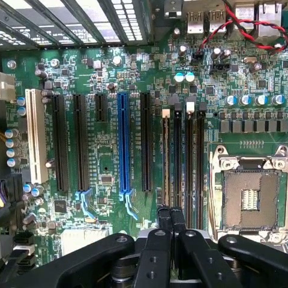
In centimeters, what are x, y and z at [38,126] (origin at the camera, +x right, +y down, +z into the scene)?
(-9.5, -1.6, 21.4)

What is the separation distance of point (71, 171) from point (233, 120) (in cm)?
15.9

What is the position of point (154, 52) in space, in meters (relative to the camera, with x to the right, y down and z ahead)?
(0.009, -0.082, 0.213)

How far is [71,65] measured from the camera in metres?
0.219

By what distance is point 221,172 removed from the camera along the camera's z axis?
8.48 inches

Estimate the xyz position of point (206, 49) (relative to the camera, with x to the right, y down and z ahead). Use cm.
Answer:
(5.5, -8.4, 20.8)

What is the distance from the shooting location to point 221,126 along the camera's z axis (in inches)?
8.15

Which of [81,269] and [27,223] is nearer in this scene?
[81,269]

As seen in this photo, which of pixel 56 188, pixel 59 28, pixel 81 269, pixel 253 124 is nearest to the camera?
pixel 81 269

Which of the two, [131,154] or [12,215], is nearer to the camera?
[12,215]

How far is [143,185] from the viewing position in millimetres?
218

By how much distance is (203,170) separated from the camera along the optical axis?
216 mm

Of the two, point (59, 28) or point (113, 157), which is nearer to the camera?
point (59, 28)

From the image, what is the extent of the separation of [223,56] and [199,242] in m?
0.160

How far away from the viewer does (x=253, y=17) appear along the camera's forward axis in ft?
0.579

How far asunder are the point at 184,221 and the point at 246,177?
10.8cm

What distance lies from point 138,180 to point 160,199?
0.028 m

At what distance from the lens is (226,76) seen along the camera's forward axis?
20.9cm

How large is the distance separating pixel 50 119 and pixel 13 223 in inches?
4.02

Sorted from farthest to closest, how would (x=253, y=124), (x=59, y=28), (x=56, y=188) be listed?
(x=56, y=188) > (x=253, y=124) > (x=59, y=28)

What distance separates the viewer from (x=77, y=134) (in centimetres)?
21.8

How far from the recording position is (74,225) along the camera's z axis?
0.771ft

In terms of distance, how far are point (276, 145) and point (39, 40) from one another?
226 mm
